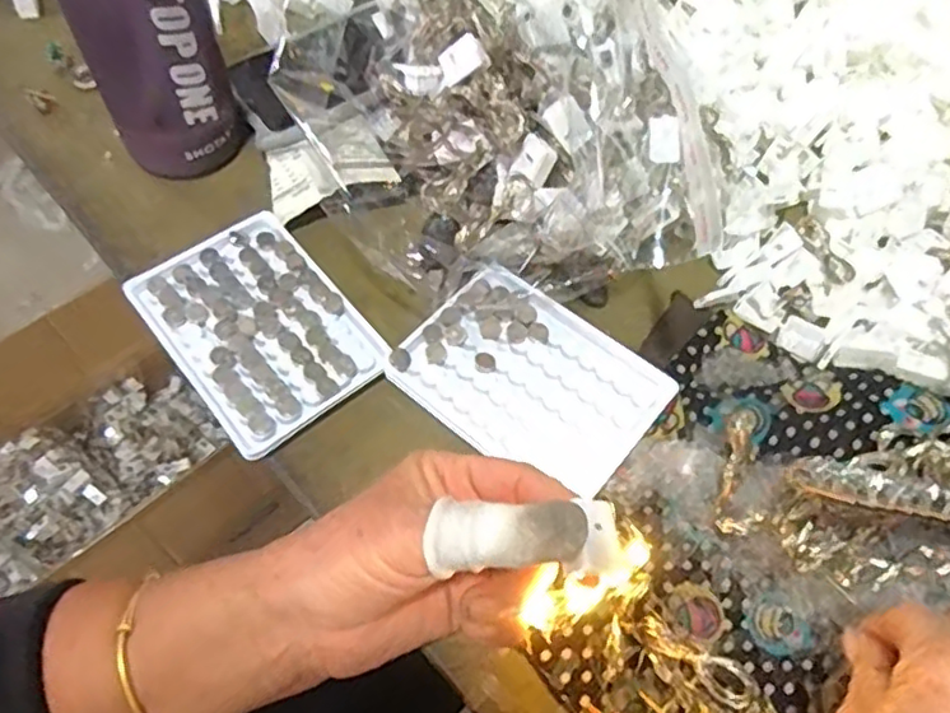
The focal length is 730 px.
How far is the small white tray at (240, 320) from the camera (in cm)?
40.4
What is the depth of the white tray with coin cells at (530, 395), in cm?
39.4
